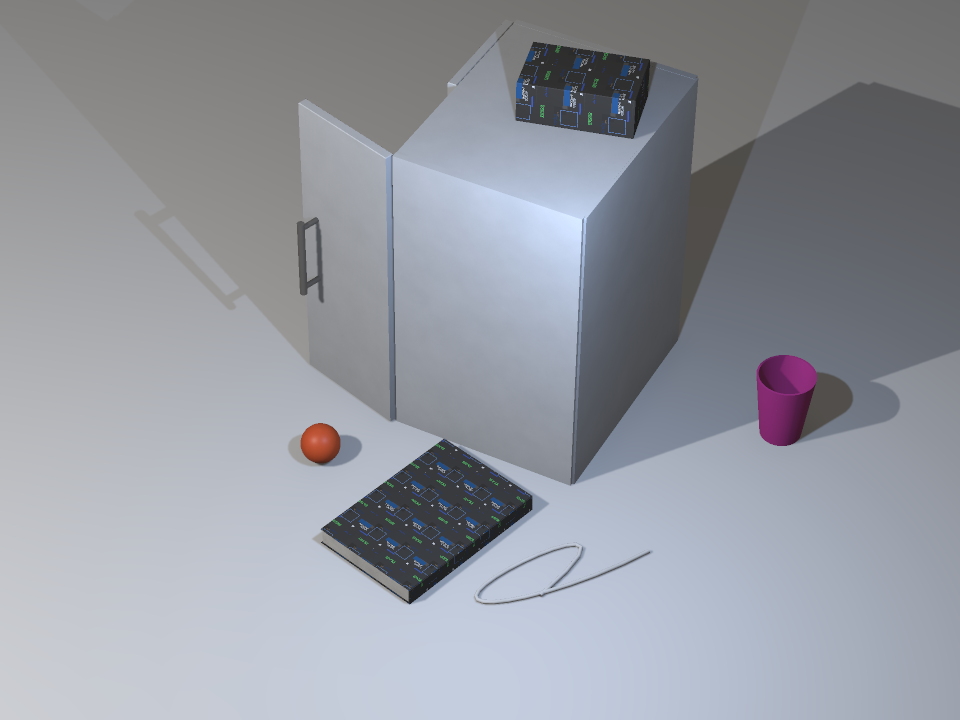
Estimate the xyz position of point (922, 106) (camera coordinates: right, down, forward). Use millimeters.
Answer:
(730, -418, 4434)

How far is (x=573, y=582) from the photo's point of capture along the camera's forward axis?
3618 mm

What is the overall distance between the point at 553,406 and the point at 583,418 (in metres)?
0.051

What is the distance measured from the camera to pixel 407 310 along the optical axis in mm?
3706

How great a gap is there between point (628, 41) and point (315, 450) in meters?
1.153

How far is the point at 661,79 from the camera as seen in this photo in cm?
367.3

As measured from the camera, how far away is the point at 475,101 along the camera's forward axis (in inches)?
142.98

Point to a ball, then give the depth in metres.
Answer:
(320, 443), 3.754 metres

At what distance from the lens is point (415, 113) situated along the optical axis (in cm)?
440.7

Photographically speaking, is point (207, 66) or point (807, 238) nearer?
point (807, 238)

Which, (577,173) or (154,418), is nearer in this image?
(577,173)

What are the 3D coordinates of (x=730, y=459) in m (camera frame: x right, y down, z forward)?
(0.355, 0.141, 3.806)

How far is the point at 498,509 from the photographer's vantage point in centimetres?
369.0

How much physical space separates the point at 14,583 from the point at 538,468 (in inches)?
29.15

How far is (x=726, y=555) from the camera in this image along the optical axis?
3.666 metres

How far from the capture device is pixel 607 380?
374.8cm

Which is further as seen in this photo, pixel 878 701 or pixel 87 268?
pixel 87 268

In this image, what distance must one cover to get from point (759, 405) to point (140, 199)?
107.2 cm
